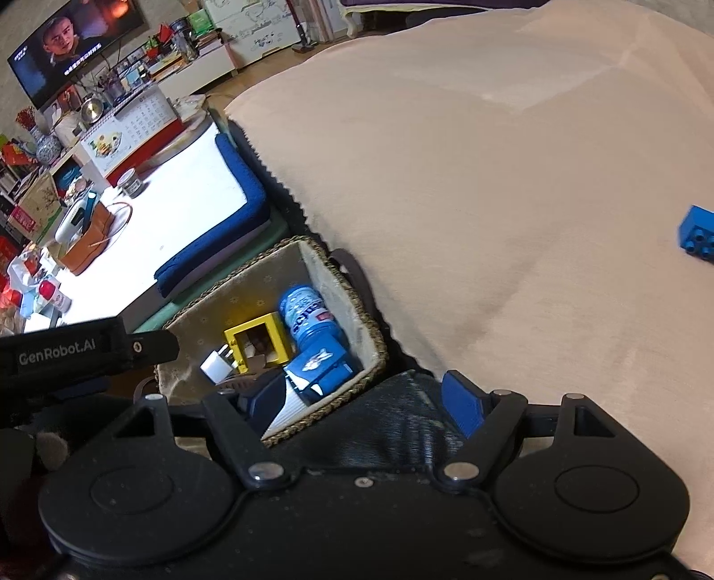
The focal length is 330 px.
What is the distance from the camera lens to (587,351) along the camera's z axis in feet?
0.538

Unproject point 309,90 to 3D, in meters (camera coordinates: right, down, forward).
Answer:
(-0.090, -0.322, 0.457)

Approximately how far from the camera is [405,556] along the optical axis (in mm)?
37

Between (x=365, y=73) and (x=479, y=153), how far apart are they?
0.305 m

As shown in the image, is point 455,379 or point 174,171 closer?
point 455,379

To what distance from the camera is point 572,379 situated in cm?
16.2

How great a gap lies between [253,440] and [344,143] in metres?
0.333

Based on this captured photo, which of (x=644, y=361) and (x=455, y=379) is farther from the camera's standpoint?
(x=644, y=361)

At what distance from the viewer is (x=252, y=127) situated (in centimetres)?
46.1

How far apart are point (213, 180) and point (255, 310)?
0.312 meters

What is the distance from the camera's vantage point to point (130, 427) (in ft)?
0.214

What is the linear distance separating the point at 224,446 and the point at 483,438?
57 millimetres

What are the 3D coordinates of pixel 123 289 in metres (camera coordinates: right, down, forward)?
(-0.396, -0.005, 0.438)

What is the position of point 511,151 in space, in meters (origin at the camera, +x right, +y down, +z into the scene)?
(0.125, -0.122, 0.252)

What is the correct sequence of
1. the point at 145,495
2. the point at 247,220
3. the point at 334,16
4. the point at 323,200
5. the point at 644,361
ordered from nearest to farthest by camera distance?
the point at 145,495 → the point at 644,361 → the point at 323,200 → the point at 247,220 → the point at 334,16

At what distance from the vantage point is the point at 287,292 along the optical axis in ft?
1.185

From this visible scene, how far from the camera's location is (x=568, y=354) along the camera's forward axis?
0.169 metres

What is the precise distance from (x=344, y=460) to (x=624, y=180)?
30.0 centimetres

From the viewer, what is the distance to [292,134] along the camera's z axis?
0.393 meters

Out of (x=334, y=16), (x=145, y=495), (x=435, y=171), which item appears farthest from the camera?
(x=334, y=16)

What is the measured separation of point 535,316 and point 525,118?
21.0 cm

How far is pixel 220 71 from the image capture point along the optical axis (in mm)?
1867

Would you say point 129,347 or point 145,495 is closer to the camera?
point 145,495
